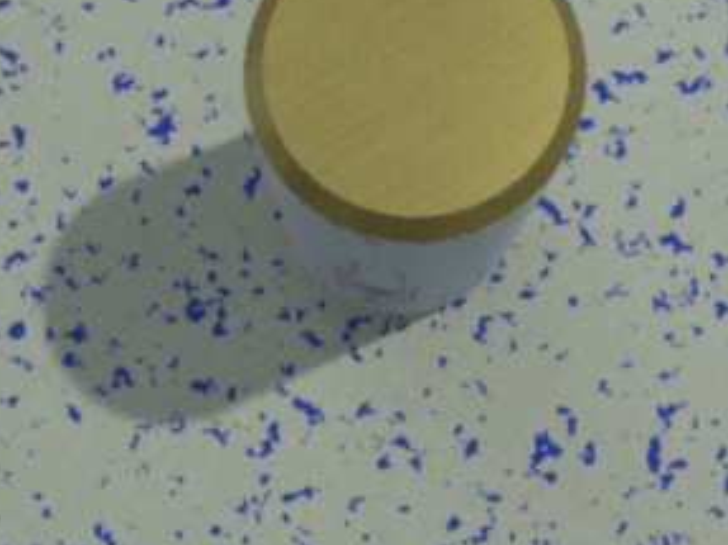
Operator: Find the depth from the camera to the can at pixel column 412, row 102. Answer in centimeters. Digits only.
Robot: 25.3
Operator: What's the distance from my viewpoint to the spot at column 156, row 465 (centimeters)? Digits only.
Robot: 36.4
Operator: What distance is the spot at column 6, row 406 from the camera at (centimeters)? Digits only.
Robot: 36.6
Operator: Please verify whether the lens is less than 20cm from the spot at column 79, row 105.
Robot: no
